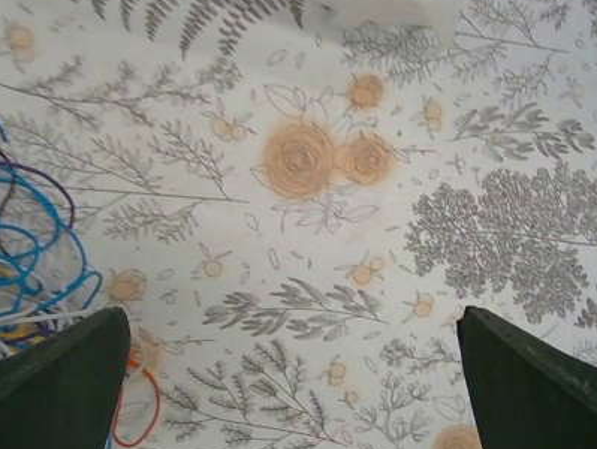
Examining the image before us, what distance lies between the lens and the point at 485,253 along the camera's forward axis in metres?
0.38

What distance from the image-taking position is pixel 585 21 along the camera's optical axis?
1.250 ft

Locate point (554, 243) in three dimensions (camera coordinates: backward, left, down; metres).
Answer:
(-0.390, -0.171, 0.013)

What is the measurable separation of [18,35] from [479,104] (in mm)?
260

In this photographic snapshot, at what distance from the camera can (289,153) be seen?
13.09 inches

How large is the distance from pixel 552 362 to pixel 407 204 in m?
0.26

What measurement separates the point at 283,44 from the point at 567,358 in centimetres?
25.8

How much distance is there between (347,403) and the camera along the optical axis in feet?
1.17

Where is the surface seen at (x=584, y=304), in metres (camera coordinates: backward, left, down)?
(-0.403, -0.198, 0.055)

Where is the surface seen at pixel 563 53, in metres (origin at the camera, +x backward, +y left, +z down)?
(-0.378, -0.170, -0.110)

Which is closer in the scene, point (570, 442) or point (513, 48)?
point (570, 442)

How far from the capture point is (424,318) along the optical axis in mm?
367

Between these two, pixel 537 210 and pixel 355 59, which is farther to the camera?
pixel 537 210

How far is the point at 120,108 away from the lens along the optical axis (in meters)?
0.30

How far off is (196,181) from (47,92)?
0.283ft

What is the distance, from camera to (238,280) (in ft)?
1.08

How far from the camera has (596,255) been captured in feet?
1.32

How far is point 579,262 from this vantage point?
398 millimetres

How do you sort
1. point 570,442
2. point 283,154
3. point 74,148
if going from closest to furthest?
point 570,442, point 74,148, point 283,154

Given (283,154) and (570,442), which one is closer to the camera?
(570,442)

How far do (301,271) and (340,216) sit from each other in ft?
0.13

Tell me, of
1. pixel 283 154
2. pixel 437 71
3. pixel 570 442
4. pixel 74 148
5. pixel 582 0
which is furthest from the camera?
pixel 582 0

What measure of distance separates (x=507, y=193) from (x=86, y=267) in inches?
10.17
